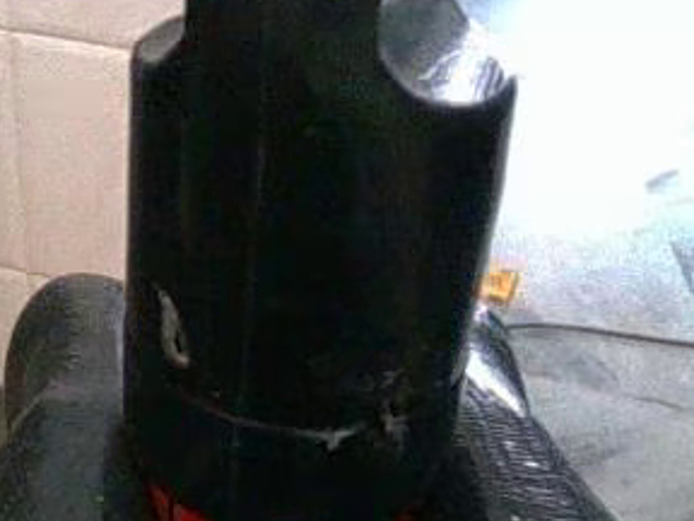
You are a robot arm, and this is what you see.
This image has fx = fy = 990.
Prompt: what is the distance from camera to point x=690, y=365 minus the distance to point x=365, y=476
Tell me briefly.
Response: Relative to the camera, point x=690, y=365 is deeper than point x=365, y=476 by 117.7cm.

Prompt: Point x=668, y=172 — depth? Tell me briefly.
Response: Point x=668, y=172 lies at roughly 160.1cm from the camera.

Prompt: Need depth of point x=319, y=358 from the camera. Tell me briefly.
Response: From where the picture was taken, point x=319, y=358 is about 6.1cm away.

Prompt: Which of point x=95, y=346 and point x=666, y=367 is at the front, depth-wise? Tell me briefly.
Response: In the depth comparison of point x=95, y=346 and point x=666, y=367, the closer one is point x=95, y=346.

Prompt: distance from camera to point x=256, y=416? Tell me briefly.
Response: Point x=256, y=416 appears at a camera distance of 6.3cm.

